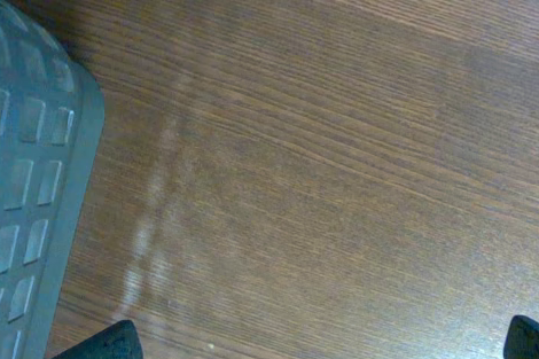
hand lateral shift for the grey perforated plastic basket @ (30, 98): 0.146 meters left.
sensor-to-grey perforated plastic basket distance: 0.183 meters.
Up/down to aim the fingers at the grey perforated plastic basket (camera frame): Up.
